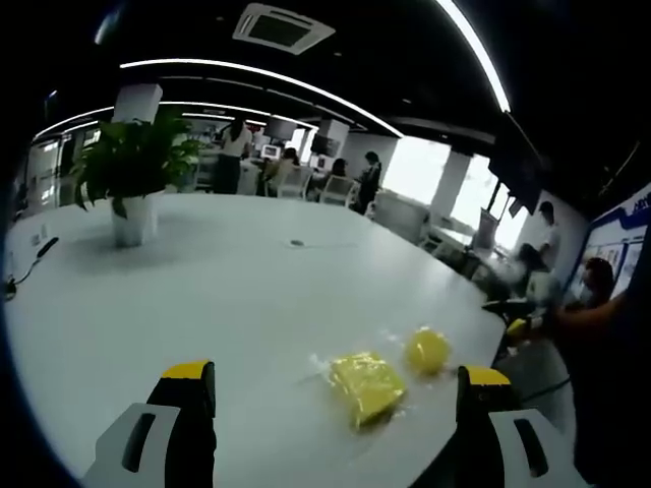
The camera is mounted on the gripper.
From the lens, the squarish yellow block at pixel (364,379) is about 22.9 centimetres away.
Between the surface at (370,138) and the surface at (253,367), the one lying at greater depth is the surface at (370,138).
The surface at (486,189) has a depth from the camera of 377.3 centimetres.
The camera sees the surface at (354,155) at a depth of 624.1 centimetres.
